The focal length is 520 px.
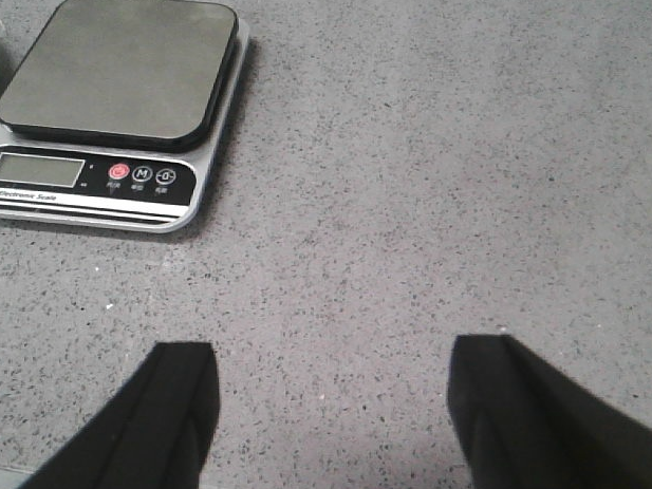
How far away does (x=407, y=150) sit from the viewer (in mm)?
364

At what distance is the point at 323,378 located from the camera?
27.5 centimetres

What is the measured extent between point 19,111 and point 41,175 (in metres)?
0.047

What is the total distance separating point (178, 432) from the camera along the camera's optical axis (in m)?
0.080

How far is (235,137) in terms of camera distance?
14.45 inches

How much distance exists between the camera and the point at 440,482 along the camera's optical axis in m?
0.249

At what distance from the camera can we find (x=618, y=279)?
1.020 ft

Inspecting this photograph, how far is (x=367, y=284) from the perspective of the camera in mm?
305

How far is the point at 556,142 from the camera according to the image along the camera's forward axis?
371 mm

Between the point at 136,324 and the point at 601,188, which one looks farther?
the point at 601,188

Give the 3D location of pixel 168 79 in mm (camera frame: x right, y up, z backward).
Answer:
(-105, 110, -345)

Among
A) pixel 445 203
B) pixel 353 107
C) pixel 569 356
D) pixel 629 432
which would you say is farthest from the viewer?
pixel 353 107

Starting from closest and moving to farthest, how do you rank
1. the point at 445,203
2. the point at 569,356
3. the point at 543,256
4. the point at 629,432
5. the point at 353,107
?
the point at 629,432
the point at 569,356
the point at 543,256
the point at 445,203
the point at 353,107

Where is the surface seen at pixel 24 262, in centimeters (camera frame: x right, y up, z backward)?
(-17.8, -1.1, -30.9)

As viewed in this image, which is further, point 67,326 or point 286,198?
point 286,198

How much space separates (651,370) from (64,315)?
319mm

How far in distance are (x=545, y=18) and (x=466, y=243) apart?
255 mm

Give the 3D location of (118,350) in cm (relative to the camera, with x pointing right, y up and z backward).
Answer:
(-11.1, -5.7, -28.1)

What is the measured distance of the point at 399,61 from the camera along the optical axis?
1.367 ft

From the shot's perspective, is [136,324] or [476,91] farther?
[476,91]

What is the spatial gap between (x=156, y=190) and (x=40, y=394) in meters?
0.125

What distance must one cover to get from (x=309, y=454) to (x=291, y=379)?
0.124 ft

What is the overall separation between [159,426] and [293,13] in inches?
17.07
